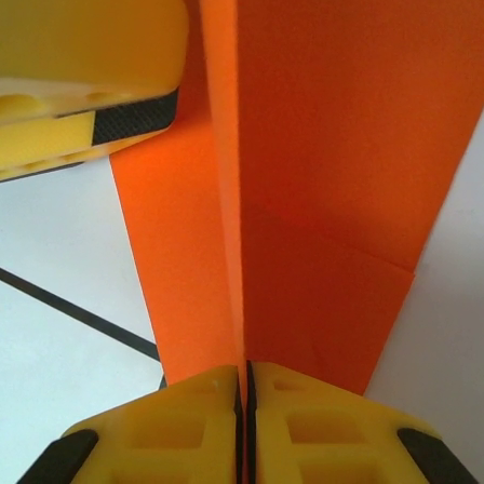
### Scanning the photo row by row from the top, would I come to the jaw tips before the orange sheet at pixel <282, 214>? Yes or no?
No.

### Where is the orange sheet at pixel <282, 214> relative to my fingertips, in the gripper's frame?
Right 10 mm, up 26 mm, forward 33 mm.

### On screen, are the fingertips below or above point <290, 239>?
Below.

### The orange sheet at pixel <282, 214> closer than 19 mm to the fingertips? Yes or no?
No.

